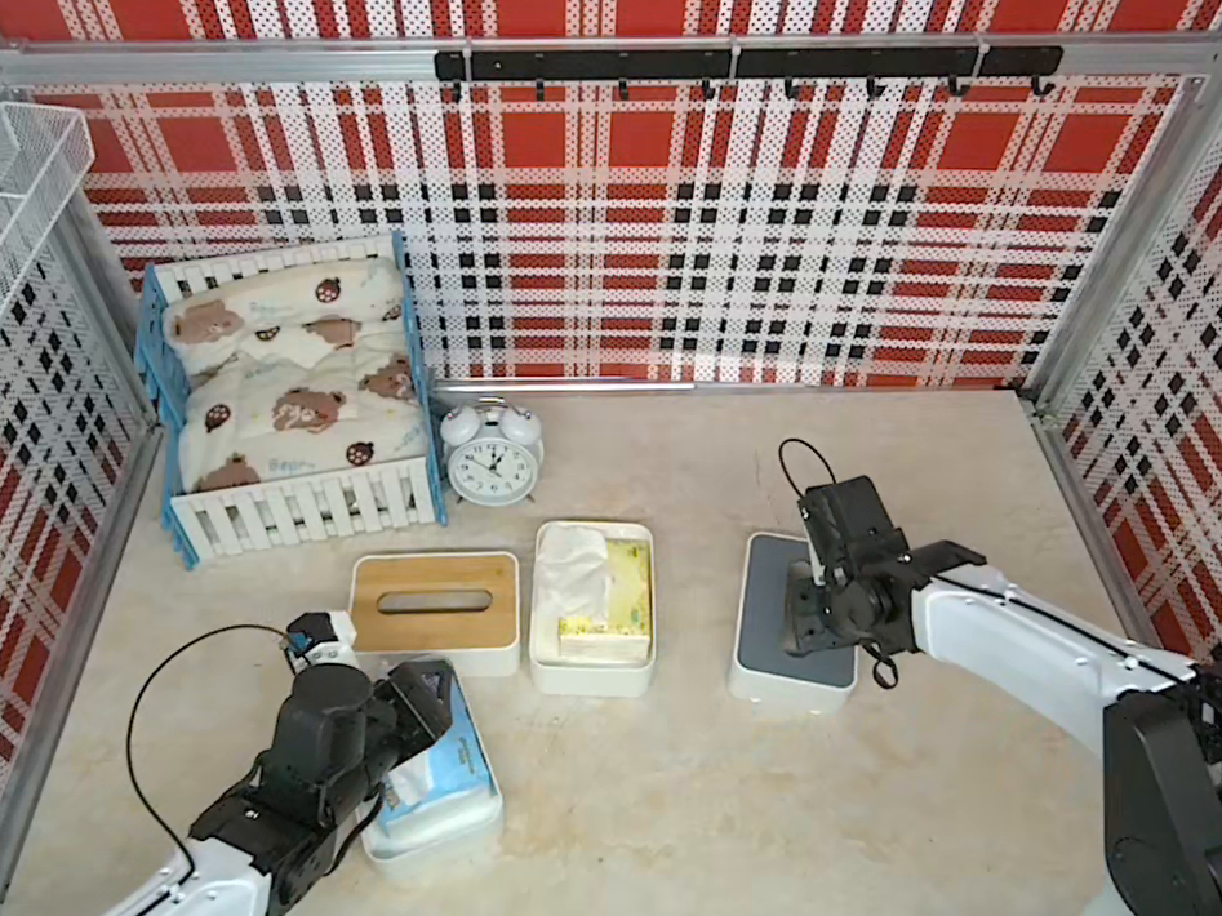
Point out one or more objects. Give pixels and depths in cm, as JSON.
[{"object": "white alarm clock", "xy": [496, 449], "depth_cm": 106.1}, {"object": "bear print bedding", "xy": [287, 374], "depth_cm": 113.3}, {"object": "blue white toy crib", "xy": [292, 401], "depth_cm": 109.1}]
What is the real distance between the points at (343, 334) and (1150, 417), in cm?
94.5
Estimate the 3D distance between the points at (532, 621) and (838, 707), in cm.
31.4
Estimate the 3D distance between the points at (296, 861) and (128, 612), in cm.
52.6
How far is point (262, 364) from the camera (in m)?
1.14
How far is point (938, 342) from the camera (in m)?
1.23
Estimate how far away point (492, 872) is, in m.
0.85
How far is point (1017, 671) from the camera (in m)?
0.58
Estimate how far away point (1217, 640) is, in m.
0.96
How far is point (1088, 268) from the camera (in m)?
1.13
